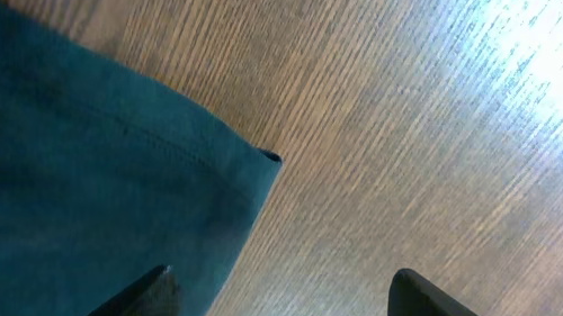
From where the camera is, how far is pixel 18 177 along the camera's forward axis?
16.9 centimetres

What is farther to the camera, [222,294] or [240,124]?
[222,294]

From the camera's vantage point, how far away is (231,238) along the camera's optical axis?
180mm

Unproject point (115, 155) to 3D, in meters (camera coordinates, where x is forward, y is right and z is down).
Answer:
(0.165, -0.075, -0.001)

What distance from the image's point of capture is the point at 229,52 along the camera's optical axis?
0.148 m

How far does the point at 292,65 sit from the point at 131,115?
7.3 cm

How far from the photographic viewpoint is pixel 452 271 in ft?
0.608

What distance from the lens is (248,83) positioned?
0.153 meters

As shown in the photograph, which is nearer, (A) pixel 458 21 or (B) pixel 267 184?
(A) pixel 458 21

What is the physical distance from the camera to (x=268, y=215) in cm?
17.5

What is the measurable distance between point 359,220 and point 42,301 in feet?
0.568

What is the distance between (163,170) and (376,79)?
10.2 centimetres

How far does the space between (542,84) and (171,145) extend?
0.526ft

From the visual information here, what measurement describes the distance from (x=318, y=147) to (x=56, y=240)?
137 millimetres

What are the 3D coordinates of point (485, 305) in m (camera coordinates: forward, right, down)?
(0.192, 0.108, 0.078)

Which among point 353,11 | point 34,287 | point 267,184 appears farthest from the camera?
point 34,287

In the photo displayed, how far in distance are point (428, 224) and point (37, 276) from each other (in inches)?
7.88

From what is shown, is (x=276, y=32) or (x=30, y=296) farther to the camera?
(x=30, y=296)

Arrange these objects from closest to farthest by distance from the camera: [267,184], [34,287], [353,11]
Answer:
1. [353,11]
2. [267,184]
3. [34,287]

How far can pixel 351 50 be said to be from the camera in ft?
0.483

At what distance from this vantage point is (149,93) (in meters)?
0.154

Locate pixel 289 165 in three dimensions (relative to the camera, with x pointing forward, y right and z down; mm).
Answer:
(166, 4, 3)

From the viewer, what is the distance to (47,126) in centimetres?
16.0
